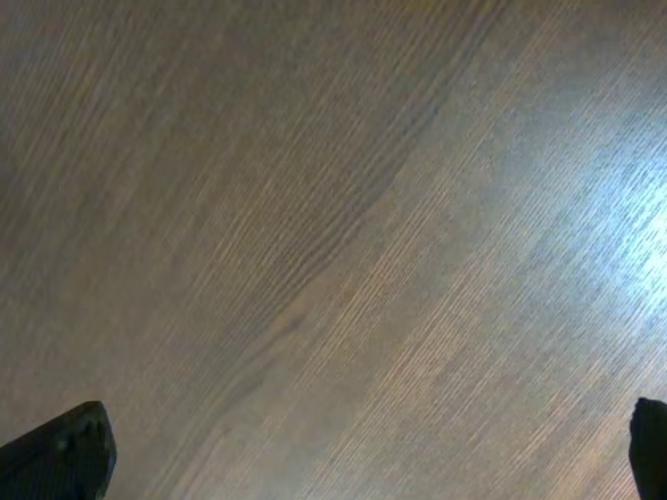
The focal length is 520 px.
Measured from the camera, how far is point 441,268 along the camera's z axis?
330mm

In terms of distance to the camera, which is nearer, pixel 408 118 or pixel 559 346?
pixel 408 118

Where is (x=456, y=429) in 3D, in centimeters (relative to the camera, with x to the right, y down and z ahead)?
(8.5, 12.3, 35.3)

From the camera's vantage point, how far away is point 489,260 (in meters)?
0.327

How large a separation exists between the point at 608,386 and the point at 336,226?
21.4cm

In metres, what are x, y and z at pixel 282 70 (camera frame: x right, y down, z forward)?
(-0.030, -0.107, 0.309)

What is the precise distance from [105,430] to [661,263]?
33.8 cm

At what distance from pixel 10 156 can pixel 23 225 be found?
43mm

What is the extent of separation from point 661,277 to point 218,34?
1.039 ft

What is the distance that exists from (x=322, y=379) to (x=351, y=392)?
0.070ft

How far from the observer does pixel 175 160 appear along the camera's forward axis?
1.063 feet

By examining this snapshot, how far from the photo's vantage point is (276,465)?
1.201ft

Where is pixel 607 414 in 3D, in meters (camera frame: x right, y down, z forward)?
(0.188, 0.113, 0.345)

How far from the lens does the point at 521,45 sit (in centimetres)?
29.8

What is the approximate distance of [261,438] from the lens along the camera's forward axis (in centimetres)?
36.2

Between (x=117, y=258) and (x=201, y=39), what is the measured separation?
5.82 inches

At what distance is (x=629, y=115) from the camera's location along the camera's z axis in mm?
303

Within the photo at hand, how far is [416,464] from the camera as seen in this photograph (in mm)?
361

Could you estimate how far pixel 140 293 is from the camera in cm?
34.4

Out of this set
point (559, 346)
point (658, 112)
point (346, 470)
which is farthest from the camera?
point (346, 470)

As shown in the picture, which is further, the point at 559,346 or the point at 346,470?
the point at 346,470

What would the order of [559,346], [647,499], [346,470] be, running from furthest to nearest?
1. [346,470]
2. [559,346]
3. [647,499]

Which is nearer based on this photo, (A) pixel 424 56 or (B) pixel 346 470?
(A) pixel 424 56
